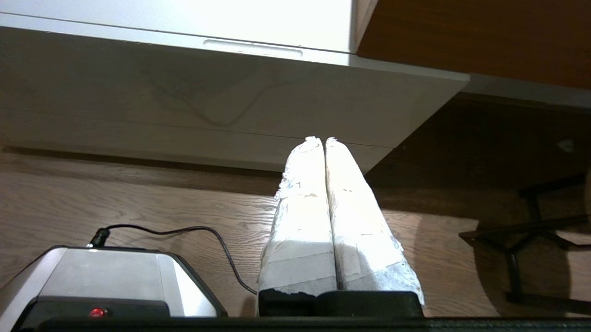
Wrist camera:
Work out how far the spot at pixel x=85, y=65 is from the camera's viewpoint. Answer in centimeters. 40.2 cm
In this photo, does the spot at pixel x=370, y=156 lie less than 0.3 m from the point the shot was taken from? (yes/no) no
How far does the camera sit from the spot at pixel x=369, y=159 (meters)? 0.674 m
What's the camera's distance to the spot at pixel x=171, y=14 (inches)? 14.2 in
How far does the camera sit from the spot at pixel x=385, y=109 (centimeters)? 45.3 cm
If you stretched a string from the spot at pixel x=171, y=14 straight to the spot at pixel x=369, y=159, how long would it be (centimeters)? 47.6 cm
